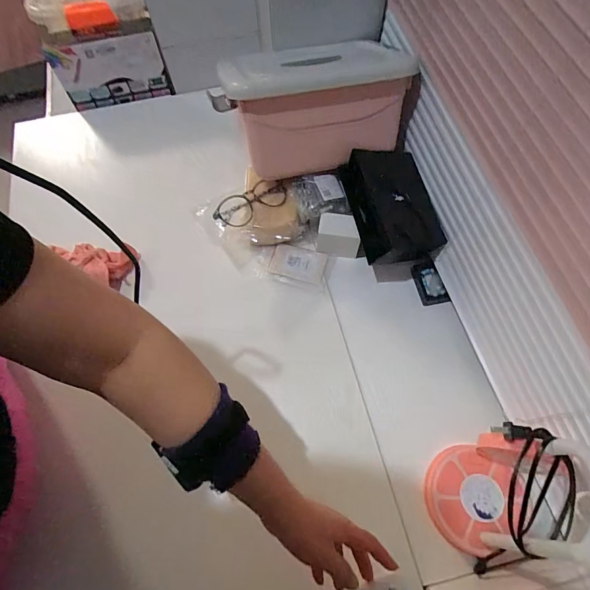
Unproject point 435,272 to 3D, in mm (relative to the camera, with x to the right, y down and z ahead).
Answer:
(231, -37, 636)

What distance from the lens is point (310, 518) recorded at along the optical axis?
1.249 ft

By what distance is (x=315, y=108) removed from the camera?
0.566 m

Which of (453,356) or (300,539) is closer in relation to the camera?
(300,539)

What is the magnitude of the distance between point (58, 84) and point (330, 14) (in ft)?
2.065

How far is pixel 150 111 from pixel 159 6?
21.0 centimetres

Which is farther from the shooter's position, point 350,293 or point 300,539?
point 350,293

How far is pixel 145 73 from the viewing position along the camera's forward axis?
881 millimetres

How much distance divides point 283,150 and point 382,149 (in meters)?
0.162

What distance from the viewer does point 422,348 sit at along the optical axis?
64.2cm

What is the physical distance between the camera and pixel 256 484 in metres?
0.384

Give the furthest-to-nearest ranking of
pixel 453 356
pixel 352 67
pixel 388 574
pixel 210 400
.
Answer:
1. pixel 453 356
2. pixel 352 67
3. pixel 388 574
4. pixel 210 400

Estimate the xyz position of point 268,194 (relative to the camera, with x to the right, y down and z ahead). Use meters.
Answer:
(-0.046, -0.171, 0.662)

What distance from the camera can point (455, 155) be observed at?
60.1 cm

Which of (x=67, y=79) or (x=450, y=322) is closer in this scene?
(x=450, y=322)

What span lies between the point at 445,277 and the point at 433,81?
29.1 cm

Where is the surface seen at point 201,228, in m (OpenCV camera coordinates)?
(-0.150, -0.106, 0.621)

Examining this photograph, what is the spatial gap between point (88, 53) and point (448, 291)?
2.918ft

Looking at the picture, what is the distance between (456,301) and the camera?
0.630 m

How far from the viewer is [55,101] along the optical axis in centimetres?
89.3

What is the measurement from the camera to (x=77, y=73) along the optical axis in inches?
33.51

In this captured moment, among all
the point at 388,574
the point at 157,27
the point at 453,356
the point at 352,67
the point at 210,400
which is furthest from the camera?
the point at 157,27

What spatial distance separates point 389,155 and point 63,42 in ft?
2.509
